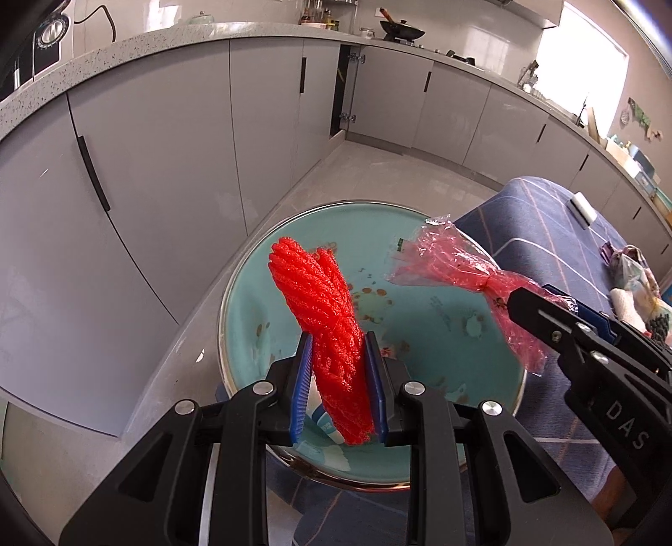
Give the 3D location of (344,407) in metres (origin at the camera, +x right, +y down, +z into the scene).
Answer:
(0.003, 0.057, 0.102)

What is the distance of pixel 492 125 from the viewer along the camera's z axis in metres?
1.221

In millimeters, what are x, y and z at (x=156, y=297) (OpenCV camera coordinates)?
(-435, 51, 517)

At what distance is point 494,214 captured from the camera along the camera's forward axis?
0.834 ft

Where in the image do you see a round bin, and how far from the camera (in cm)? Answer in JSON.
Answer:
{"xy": [235, 294], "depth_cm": 15.8}

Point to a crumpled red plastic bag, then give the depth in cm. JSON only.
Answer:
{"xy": [445, 265], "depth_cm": 14.3}

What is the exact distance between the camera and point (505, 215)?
0.238 meters

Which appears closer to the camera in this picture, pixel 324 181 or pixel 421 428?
pixel 421 428

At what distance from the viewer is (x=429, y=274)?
0.145 metres

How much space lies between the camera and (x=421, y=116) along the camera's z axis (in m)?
1.380

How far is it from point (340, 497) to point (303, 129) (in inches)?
45.37

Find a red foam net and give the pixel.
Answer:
(319, 294)

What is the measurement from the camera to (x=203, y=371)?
0.634 meters

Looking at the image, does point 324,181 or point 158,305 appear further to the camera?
point 324,181

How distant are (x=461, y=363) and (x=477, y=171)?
5.758ft

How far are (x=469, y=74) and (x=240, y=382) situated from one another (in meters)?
1.766

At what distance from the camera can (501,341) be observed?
6.99 inches

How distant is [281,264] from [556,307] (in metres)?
0.137

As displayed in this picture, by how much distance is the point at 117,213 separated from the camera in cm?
33.2

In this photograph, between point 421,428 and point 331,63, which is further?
point 331,63
